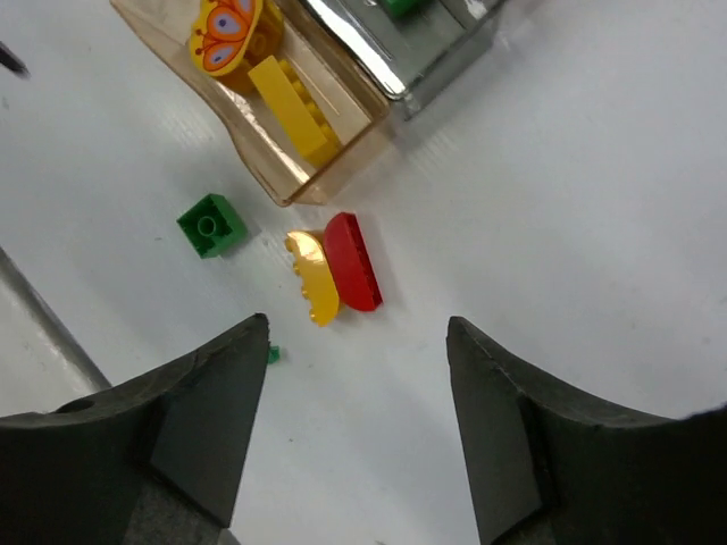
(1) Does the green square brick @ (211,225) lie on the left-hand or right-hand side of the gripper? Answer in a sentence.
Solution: For alignment with the green square brick @ (211,225), the direction of travel is left.
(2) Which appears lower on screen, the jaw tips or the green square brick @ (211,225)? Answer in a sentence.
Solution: In the picture, the jaw tips appear lower than the green square brick @ (211,225).
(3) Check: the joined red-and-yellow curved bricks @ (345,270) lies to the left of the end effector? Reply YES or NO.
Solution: YES
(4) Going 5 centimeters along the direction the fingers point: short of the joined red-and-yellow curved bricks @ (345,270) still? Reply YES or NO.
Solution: YES
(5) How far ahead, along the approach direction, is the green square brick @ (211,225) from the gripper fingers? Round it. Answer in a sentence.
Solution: Only counting the approach direction, the green square brick @ (211,225) is forward of the fingertip plane by 14 centimeters.
